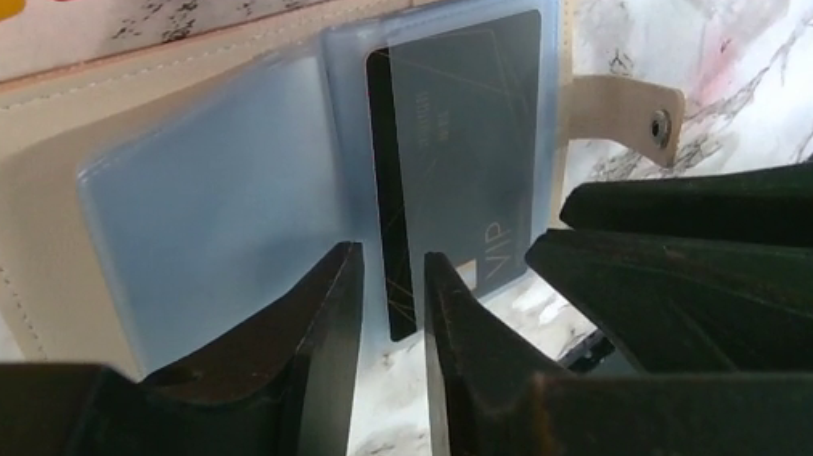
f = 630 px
Operator: Splitting the image down the middle and listing items per half, on which half's list, right or left, does the tan bifold card holder at x=137, y=198 not appear?
Robot: right
Operator: Does the part of the tan bifold card holder at x=137, y=198 fall inside the left half of the frame?
Robot: yes
